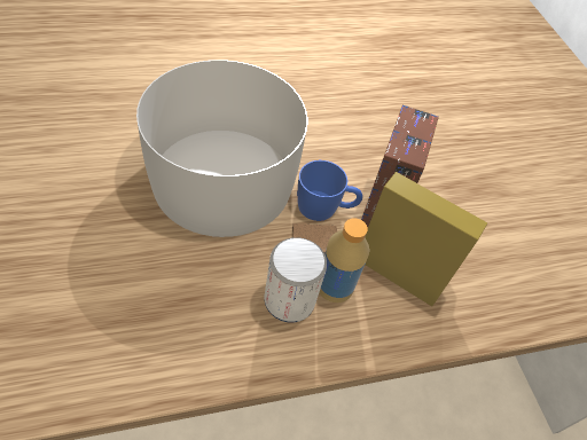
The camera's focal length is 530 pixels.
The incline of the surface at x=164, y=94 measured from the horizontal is 89°.
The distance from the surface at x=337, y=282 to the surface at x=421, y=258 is 4.7 inches.
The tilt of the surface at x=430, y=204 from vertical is 89°.
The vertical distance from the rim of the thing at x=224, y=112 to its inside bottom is 5.7 inches.
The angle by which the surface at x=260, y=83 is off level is 90°.
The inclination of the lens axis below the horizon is 53°.
